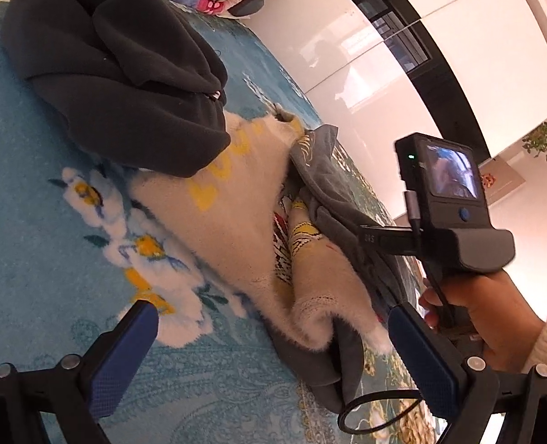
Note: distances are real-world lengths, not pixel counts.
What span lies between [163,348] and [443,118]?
1823 mm

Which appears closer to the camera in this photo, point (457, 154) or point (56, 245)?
point (56, 245)

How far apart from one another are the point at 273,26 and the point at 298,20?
0.14 m

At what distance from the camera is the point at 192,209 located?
214 millimetres

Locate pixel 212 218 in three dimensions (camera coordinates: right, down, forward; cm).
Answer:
(-5.0, -0.3, 22.4)

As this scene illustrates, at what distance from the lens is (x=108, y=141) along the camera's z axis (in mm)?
170

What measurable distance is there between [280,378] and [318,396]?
2.06 inches

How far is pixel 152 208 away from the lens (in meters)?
0.21

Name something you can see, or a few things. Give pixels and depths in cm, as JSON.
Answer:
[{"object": "grey sweatshirt", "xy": [339, 192], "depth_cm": 41.5}, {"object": "dark charcoal garment", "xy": [117, 65], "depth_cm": 16.2}, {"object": "beige sweater", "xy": [230, 214], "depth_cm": 24.3}]

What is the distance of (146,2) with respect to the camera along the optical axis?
0.504 ft

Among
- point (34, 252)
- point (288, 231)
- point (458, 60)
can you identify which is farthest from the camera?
point (458, 60)

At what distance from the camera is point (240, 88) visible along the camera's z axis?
570 millimetres

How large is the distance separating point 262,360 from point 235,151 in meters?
0.24

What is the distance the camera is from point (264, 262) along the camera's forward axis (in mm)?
245

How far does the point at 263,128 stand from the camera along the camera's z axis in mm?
423

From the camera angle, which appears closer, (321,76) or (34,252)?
(34,252)

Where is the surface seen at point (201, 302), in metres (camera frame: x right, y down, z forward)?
(-0.059, 0.067, 0.220)

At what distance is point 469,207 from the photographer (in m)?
0.17
